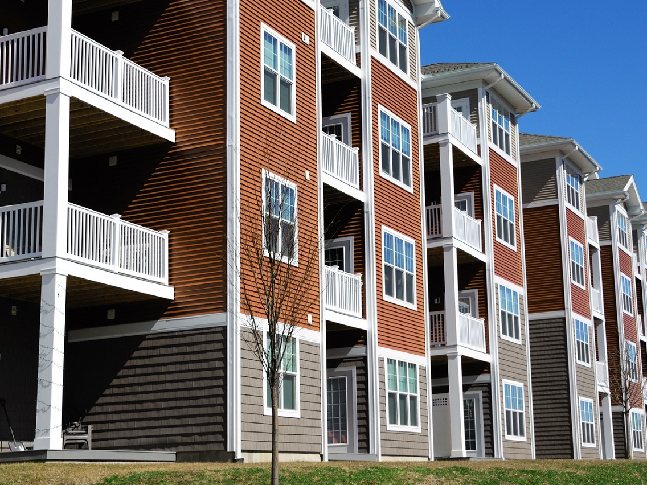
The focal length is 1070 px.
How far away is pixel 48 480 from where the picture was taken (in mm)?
15437

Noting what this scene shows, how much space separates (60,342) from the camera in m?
18.8

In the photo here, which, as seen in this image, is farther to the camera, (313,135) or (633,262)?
(633,262)

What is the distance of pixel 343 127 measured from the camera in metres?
29.3

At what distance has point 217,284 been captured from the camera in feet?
71.4

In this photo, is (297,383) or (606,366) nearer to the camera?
(297,383)

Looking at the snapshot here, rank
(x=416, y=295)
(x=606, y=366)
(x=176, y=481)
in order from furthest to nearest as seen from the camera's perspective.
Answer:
(x=606, y=366), (x=416, y=295), (x=176, y=481)

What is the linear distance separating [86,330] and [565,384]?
81.2 feet

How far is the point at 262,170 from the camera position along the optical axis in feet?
76.5

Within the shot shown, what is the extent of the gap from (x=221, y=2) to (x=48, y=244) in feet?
23.3

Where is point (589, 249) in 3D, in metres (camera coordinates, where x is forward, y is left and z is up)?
(49.42, -11.92, -0.30)

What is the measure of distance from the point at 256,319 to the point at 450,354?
38.8 feet

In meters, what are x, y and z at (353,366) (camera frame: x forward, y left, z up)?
(27.99, -0.78, -3.23)

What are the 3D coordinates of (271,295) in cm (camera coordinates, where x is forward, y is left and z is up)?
(1730, 83, -85)

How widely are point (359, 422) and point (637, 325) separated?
3213 centimetres

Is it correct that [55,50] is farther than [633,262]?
No

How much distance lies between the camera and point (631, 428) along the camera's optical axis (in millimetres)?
51047

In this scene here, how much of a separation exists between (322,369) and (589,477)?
20.8ft

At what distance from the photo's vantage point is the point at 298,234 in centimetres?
2431

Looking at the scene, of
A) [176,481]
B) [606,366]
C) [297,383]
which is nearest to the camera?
[176,481]

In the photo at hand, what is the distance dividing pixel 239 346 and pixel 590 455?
26.8 m

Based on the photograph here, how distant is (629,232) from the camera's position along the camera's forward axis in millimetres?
57220

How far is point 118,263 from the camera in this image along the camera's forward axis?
20443mm
